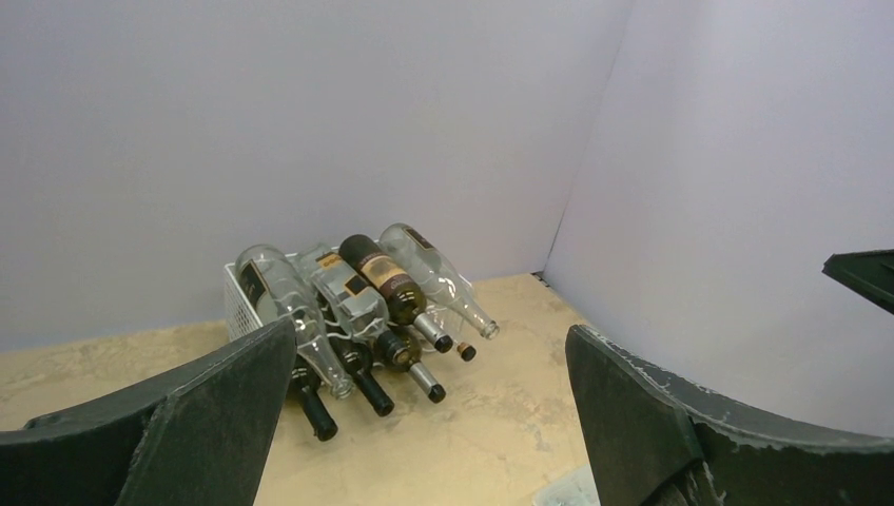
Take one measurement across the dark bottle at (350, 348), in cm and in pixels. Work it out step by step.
Actual size ≈ 21.7 cm
Opposite edges: (317, 296), (390, 412)
Apparent size = √((390 - 317)² + (412 - 296)²) = 137 px
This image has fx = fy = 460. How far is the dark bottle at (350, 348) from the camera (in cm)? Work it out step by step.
Depth = focal length · actual size / apparent size = 460 · 21.7 / 137 = 72.9 cm
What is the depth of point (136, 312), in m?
0.752
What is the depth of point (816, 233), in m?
0.729
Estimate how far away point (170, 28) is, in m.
0.589
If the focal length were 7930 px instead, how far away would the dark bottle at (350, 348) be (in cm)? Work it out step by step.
Depth = focal length · actual size / apparent size = 7930 · 21.7 / 137 = 1256.1 cm
